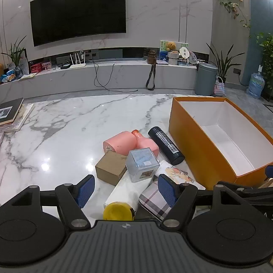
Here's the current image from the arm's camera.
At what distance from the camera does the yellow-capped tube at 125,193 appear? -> I'd estimate 0.290m.
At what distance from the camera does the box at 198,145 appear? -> I'd estimate 0.330m.
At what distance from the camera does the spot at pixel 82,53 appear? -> I'd estimate 1.730m.
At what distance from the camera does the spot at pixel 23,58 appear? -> I'd estimate 1.594m.
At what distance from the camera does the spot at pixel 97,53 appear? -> I'd estimate 1.808m.
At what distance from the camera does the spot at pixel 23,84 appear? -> I'd estimate 1.617m.
